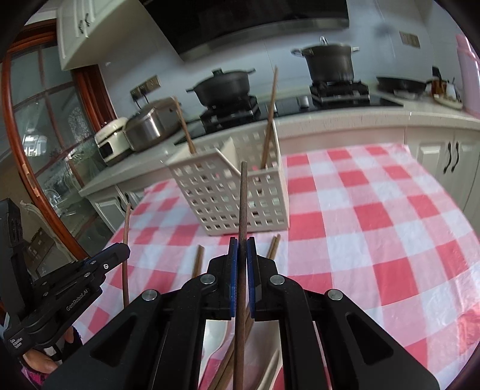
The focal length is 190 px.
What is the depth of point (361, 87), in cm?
47.9
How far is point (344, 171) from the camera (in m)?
0.352
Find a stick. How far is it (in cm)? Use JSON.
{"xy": [269, 132], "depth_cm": 24.8}
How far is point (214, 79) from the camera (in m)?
0.579
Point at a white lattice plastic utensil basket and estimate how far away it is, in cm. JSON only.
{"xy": [207, 176], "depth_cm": 23.9}
